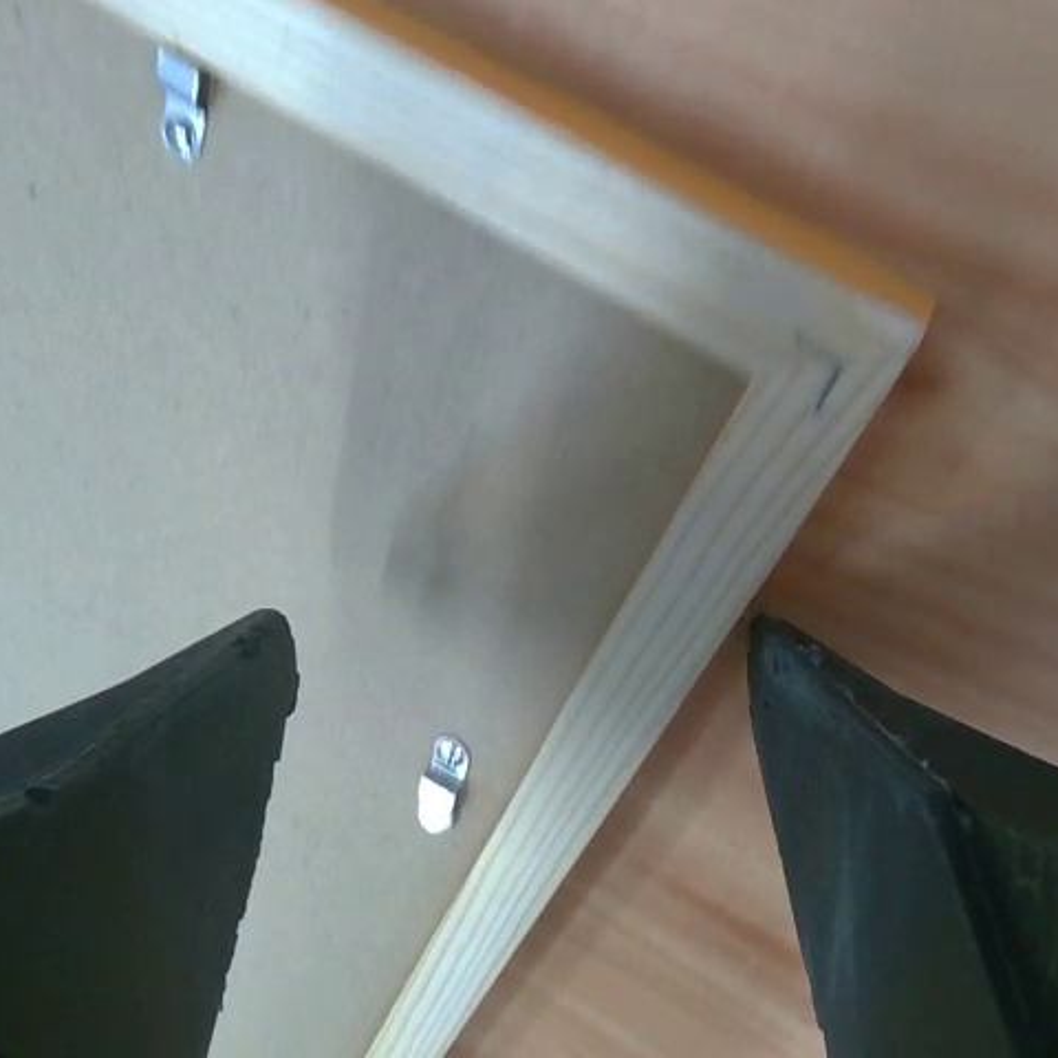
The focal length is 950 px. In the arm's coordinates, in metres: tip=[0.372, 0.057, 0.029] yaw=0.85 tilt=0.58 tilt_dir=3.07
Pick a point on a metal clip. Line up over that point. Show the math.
Metal clip: at (444, 781)
Going straight down, the gripper lands at: (549, 606)
Offset right in the picture ≈ -0.024 m
Offset up in the picture ≈ -0.045 m
Picture right, in the arm's axes = (cos(yaw), sin(yaw)) = (cos(0.85), sin(0.85)) = (0.660, 0.751)
Picture up, in the arm's axes = (-sin(yaw), cos(yaw)) = (-0.751, 0.660)
Move = offset right × picture right + offset up × picture up = -0.024 × (0.660, 0.751) + (-0.045) × (-0.751, 0.660) = (0.018, -0.048) m
New position = tip + move = (0.372, 0.057) + (0.018, -0.048) = (0.390, 0.009) m
Length of the move = √(0.018² + (-0.048)²) = 0.051 m
Lined up to begin with (within 0.02 m)? 0.051 ≥ 0.02, so no
